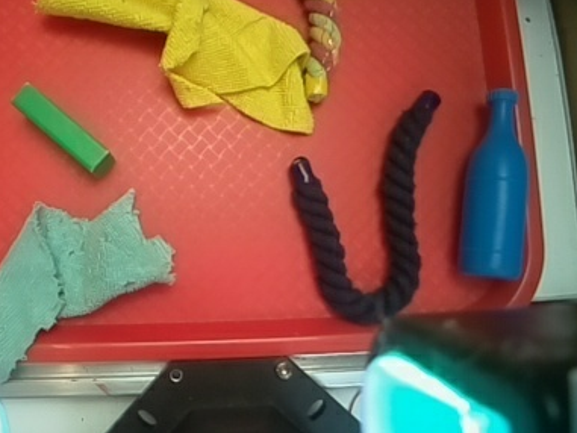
Prompt: Give me the range from the camera to the teal rag. Report lengths in inches.
Response: 10.3 inches

Prompt: Point to a yellow cloth.
Response: (199, 34)

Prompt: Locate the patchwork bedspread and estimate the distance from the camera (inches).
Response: The camera can't see the patchwork bedspread from here.

